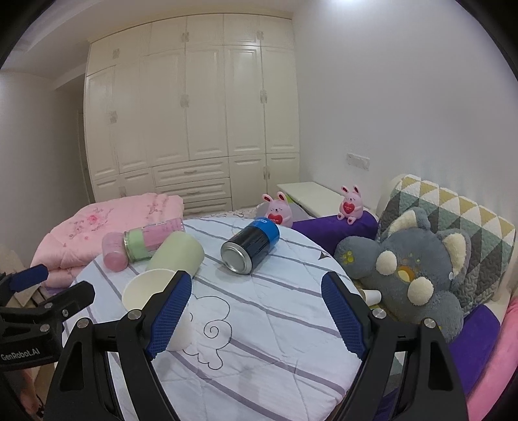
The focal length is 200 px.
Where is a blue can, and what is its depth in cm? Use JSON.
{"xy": [245, 250], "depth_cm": 31.0}
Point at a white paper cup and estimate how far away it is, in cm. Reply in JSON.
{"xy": [150, 282], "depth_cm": 20.2}
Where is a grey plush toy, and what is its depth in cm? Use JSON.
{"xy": [416, 268], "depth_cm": 48.0}
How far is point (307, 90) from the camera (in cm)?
159.0
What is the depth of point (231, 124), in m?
1.79
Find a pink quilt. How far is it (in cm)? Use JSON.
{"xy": [103, 217], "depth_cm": 100.3}
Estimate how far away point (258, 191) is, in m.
2.13
